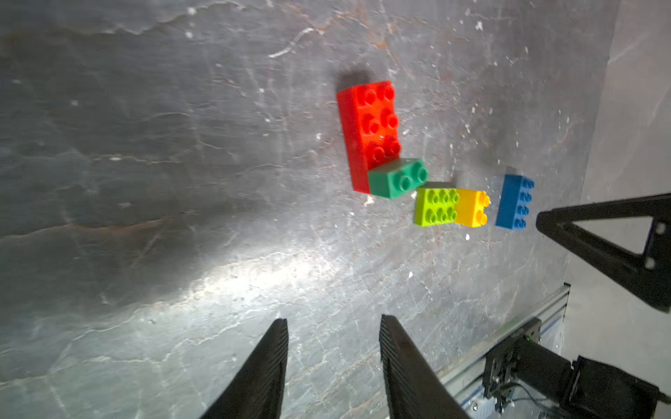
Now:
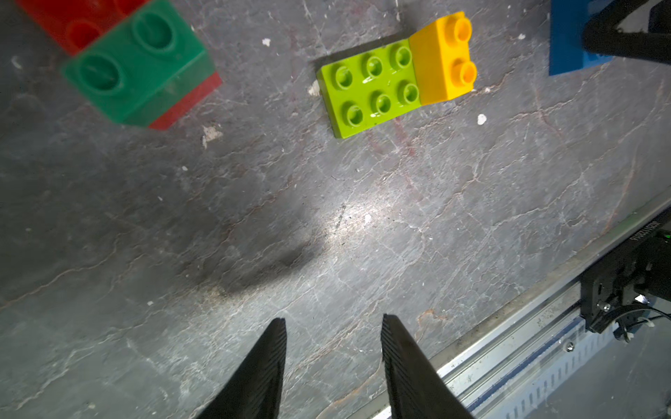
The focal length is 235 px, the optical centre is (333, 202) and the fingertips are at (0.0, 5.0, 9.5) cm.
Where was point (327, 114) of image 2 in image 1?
[414, 209]
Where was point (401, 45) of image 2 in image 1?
[456, 191]
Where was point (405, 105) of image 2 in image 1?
[450, 220]
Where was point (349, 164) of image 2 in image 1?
[413, 240]
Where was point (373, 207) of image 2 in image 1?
[414, 268]
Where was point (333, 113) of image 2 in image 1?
[422, 212]
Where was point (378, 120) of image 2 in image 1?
[437, 223]
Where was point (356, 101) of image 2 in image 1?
[432, 210]
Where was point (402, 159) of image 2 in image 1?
[433, 246]
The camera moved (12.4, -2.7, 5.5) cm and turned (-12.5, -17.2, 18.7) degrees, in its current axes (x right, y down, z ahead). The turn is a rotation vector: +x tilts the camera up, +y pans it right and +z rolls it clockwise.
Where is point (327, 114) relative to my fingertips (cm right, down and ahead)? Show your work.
In image 1: (414, 209)
Lens distortion: small
With the camera's turn undone = (414, 209) rotated by (12.5, 17.2, -18.7) degrees = (497, 109)
Disparity in x = 497 - 327 = 170 px
Pixels from centre = 497 - 333 = 164 px
Depth = (focal length * move right - pixels from centre * move ahead) / disparity = (235 * 12.4 - 164 * 5.5) / 170 = (2914 - 902) / 170 = 2012 / 170 = 11.8 cm
Right of the camera ≈ -0.3 cm
Down from the camera ≈ -4.2 cm
Offset = (right, down, depth) - fingertips = (-0.3, -4.2, 11.8) - (0.0, 5.0, 9.5) = (-0.3, -9.2, 2.3) cm
Would the fingertips close on that exact spot? no
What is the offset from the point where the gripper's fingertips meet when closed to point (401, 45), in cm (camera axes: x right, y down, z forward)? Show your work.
In image 1: (456, 191)
Lens distortion: small
With the camera's turn undone = (456, 191) rotated by (12.5, 17.2, -18.7) degrees = (554, 63)
Disparity in x = 554 - 401 = 153 px
Pixels from centre = 554 - 333 = 221 px
Depth = (focal length * move right - pixels from centre * move ahead) / disparity = (235 * 12.4 - 221 * 5.5) / 153 = (2914 - 1215.5) / 153 = 1698.5 / 153 = 11.1 cm
Right of the camera ≈ 3.2 cm
Down from the camera ≈ -7.0 cm
Offset = (right, down, depth) - fingertips = (3.2, -7.0, 11.1) - (0.0, 5.0, 9.5) = (3.2, -12.0, 1.6) cm
Would the fingertips close on that exact spot? no
